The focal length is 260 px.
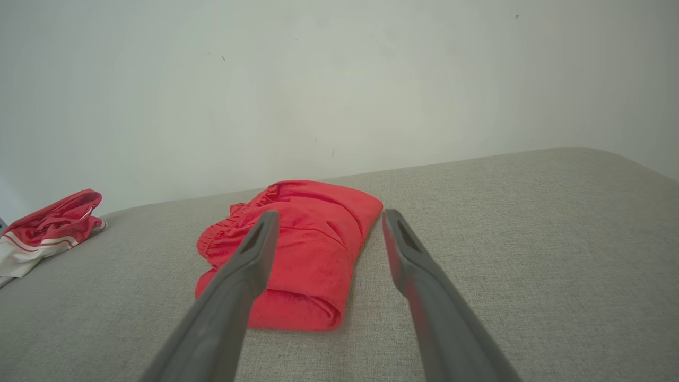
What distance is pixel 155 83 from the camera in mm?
597

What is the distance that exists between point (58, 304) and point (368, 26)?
0.659 m

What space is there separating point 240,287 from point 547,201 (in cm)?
33.9

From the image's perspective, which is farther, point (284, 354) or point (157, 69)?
point (157, 69)

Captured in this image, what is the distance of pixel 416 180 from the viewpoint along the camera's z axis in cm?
39.4

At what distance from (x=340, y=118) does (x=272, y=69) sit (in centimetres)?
17.9

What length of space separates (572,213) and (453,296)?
0.283 m

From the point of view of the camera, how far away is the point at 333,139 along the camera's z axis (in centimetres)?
61.1

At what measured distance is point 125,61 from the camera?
0.582m

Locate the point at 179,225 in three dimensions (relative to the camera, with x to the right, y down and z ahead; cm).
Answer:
(-26.4, 2.3, 41.7)

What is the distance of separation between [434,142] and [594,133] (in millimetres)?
335

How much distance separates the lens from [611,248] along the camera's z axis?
0.712 ft

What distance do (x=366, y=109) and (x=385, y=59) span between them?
0.336ft

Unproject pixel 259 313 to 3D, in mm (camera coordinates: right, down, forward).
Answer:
(-68, 85, 213)

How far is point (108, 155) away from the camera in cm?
70.6

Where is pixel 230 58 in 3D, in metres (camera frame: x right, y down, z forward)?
(-0.242, -0.333, 0.554)

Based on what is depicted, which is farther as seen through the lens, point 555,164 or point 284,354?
point 555,164

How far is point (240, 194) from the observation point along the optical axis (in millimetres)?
505

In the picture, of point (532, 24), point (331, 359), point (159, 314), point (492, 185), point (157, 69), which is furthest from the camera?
point (157, 69)

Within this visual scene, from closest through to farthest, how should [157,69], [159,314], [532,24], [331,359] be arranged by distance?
[331,359] < [159,314] < [532,24] < [157,69]

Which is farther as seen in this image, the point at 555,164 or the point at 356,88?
the point at 356,88

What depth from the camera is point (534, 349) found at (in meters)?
0.164

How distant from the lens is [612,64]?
472mm
